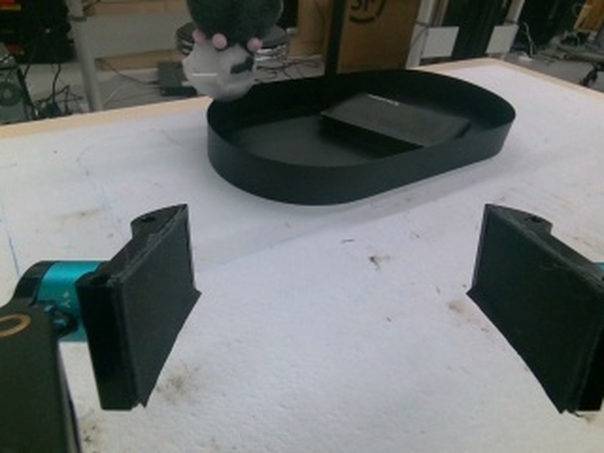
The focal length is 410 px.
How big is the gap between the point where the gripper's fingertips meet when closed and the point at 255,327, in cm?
9.5

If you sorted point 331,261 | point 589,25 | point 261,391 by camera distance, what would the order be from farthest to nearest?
1. point 589,25
2. point 331,261
3. point 261,391

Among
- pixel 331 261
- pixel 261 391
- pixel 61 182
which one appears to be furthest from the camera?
pixel 61 182

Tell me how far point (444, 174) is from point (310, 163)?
0.109 m

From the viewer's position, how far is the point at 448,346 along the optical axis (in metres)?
0.196

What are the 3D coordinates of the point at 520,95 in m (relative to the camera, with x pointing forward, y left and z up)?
(0.521, -0.277, 0.167)

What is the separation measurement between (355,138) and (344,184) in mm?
97

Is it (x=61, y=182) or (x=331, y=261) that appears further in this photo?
(x=61, y=182)

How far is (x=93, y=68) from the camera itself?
1.572 meters

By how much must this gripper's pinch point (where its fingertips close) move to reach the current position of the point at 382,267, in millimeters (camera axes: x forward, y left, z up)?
(122, -37, -16)

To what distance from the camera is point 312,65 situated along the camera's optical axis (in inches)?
105.41

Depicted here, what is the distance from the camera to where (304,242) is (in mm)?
248

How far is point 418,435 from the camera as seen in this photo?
6.33 inches

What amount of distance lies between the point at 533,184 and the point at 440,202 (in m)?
0.096

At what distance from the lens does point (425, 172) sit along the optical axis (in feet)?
1.037

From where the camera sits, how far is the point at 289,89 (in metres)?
0.383

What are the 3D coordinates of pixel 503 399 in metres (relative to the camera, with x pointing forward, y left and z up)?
(0.176, -0.087, -0.074)

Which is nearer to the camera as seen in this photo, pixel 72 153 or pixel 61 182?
pixel 61 182

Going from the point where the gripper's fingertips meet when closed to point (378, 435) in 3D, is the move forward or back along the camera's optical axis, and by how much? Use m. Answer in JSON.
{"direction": "forward", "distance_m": 0.046}

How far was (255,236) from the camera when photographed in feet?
0.811

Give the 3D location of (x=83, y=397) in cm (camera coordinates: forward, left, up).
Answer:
(16.0, 8.6, -6.8)

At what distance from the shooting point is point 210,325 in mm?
193

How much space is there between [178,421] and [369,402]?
76 millimetres

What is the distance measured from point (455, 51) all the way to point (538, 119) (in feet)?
3.625

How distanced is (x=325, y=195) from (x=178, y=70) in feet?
7.272

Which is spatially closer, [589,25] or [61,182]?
[61,182]

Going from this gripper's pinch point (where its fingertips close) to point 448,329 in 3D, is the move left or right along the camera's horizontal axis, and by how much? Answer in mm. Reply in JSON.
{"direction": "right", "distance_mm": 64}
